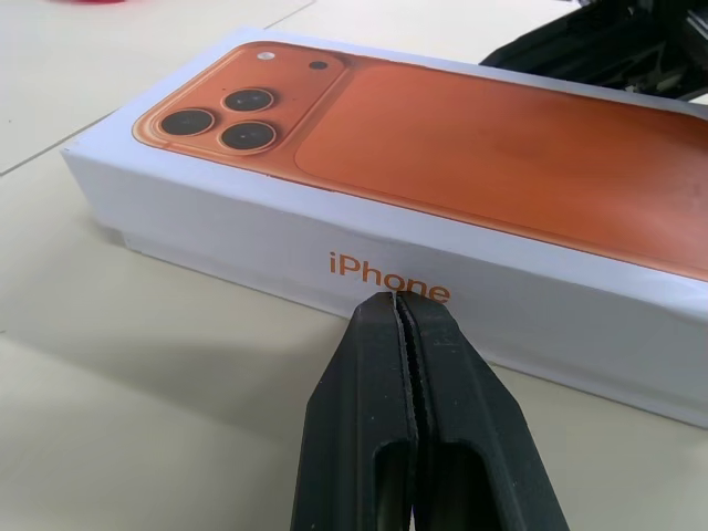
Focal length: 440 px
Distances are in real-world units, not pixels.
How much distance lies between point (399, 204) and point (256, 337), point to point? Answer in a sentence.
distance from point (399, 204) to point (256, 337) is roughly 5.5 centimeters
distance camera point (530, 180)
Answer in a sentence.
The camera is separated from point (530, 180) by 10.4 centimeters.
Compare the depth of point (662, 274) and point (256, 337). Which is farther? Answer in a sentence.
From the camera's viewpoint, the farther of point (662, 274) and point (256, 337) is point (256, 337).
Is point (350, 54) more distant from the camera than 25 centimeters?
no
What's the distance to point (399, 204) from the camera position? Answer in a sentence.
Point (399, 204) sits 9.7 centimeters from the camera.
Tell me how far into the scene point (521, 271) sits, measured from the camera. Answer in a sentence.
The camera sees point (521, 271) at a depth of 8.5 centimeters.
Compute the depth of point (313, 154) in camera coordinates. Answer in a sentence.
Looking through the camera, point (313, 154) is about 10.9 centimeters away.
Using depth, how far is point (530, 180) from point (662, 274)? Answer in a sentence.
The Euclidean distance from point (530, 180) to point (662, 274) measures 3.5 centimeters.
